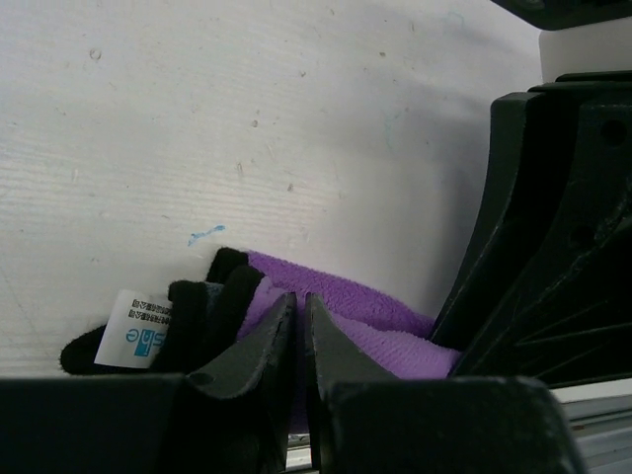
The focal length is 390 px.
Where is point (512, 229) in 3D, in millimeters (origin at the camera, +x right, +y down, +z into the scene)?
(73, -4, 148)

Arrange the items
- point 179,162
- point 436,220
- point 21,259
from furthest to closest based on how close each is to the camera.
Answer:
point 436,220 → point 179,162 → point 21,259

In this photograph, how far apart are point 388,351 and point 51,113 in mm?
150

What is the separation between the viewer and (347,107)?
190 mm

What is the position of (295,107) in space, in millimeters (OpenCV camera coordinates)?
(-12, -62, 179)

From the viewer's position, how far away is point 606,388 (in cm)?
24.9

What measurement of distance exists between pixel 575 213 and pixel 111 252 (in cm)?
16.1

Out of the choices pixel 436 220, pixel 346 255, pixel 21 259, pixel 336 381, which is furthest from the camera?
pixel 436 220

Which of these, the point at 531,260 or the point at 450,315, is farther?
the point at 450,315

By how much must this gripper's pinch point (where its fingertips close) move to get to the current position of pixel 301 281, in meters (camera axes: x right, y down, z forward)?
(-0.001, -0.006, 0.018)

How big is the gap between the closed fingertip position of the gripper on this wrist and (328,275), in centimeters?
3.1

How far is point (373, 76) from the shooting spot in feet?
0.652

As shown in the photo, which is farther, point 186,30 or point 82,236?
point 186,30

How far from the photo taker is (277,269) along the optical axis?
6.43 inches

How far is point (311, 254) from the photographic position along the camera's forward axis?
17.4 cm

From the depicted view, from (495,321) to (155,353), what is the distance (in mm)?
123

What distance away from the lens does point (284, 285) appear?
16.1cm

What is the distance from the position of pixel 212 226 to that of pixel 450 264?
0.126 meters

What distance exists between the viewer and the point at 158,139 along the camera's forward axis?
15.2 cm

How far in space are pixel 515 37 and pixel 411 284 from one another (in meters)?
0.185

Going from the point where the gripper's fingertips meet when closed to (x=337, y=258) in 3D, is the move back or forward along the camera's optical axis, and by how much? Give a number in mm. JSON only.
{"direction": "forward", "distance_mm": 31}

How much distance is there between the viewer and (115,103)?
0.147 metres

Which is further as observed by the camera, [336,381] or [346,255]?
[346,255]

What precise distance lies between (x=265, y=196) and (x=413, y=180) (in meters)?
0.081

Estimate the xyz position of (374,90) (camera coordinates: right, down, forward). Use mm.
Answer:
(27, -77, 198)

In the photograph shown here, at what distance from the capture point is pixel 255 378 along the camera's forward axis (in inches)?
3.01

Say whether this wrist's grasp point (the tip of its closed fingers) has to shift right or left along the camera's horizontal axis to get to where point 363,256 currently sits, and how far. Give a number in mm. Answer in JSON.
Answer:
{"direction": "right", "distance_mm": 28}
